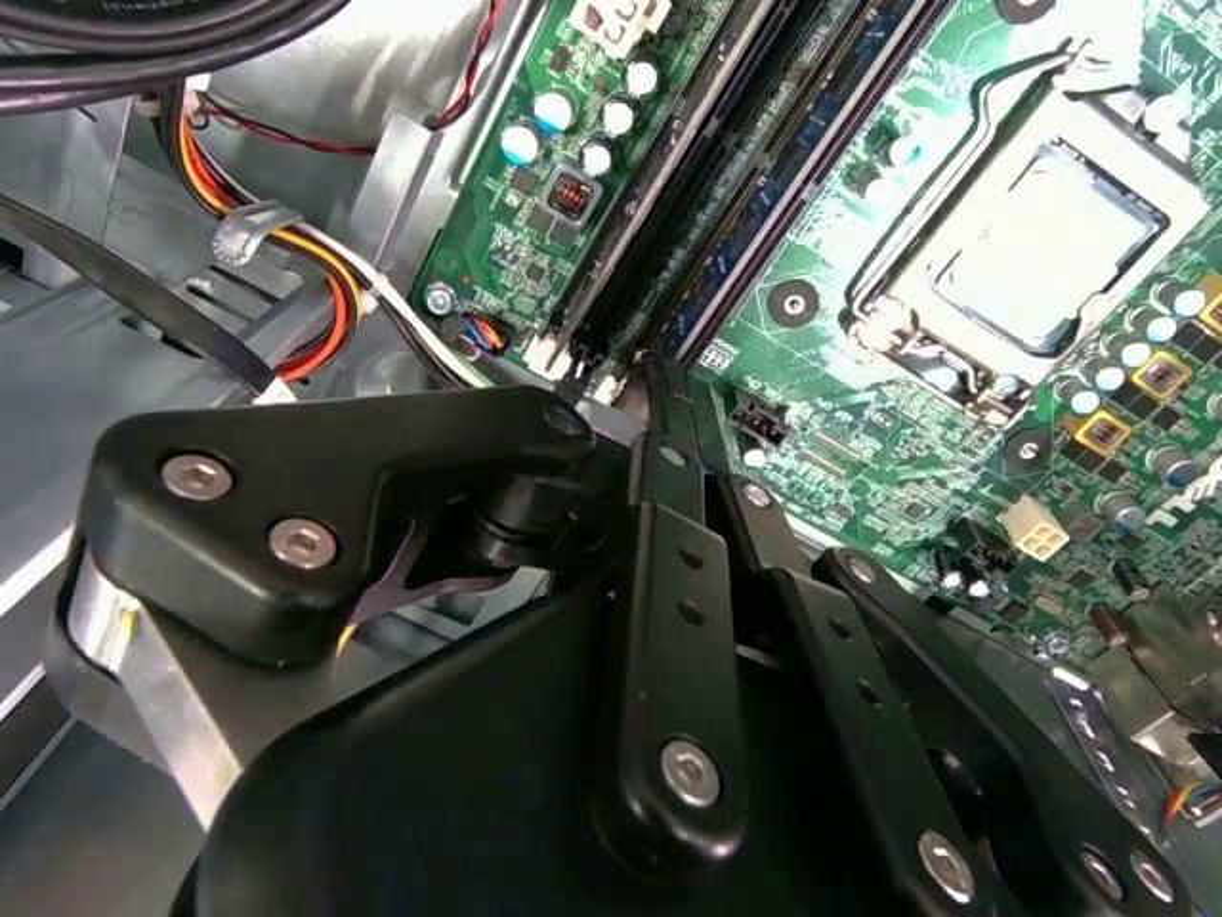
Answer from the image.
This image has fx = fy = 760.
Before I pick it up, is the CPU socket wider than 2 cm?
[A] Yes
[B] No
A
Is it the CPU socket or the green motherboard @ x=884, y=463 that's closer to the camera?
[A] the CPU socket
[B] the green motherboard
A
